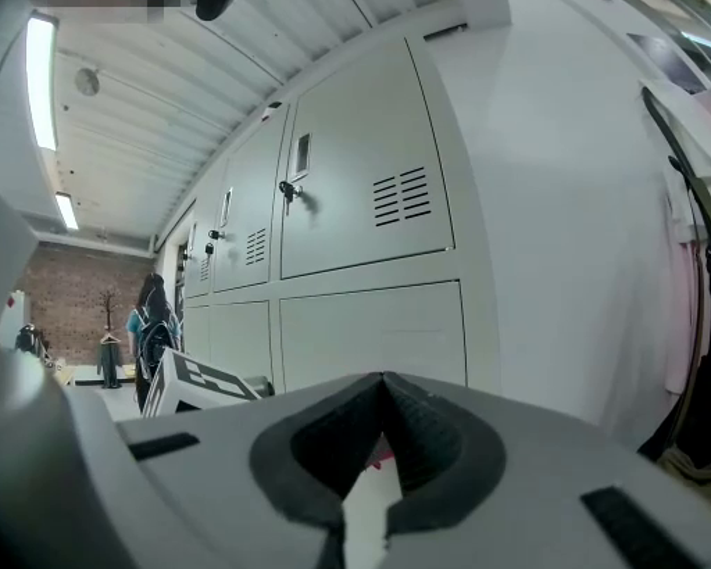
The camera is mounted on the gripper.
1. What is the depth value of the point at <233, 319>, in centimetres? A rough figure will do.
42 centimetres
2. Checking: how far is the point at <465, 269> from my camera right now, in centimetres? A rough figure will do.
18 centimetres
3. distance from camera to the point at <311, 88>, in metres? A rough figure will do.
0.36 metres
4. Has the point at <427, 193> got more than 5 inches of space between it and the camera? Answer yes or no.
yes
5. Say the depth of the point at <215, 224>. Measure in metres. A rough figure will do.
0.54 metres
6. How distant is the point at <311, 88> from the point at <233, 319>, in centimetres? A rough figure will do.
53 centimetres
